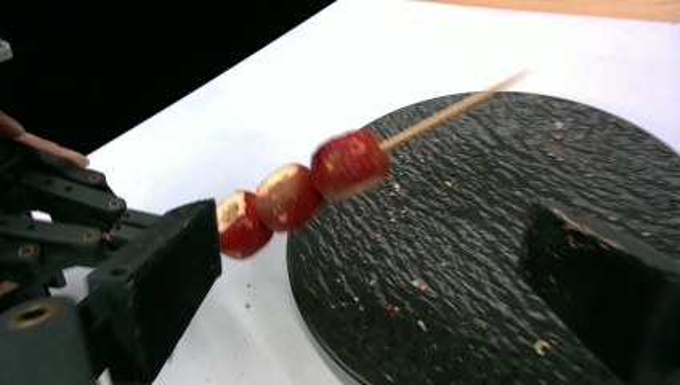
The Euclidean distance from the surface at column 64, row 254 to the surface at column 451, row 262 measures 19 cm.
The camera is separated from the surface at column 505, row 353 by 14 cm.
From the viewpoint of this photo, the surface at column 366, row 89 is 34 cm away.
The z-distance from the camera to the surface at column 175, row 105 is 44 cm.
Measured point to point, the surface at column 175, row 105 and the surface at column 505, row 353 are 45 cm apart.
In the real scene, the surface at column 276, row 156 and the surface at column 366, row 89 are separated by 11 cm, point to point.
The surface at column 276, row 156 is at a depth of 31 cm.
From the look of it, the surface at column 592, row 222 is 7 cm from the camera.
